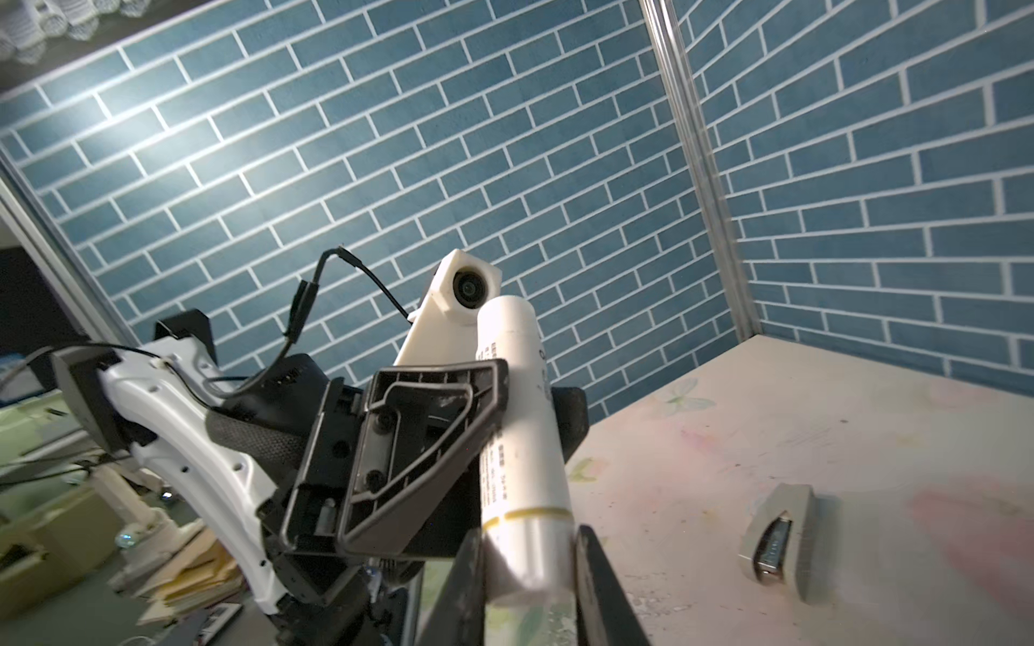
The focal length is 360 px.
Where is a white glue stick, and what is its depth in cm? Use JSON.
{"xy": [525, 496], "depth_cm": 9.3}
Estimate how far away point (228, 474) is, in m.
0.266
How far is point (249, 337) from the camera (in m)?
0.629
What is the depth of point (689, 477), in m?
0.482
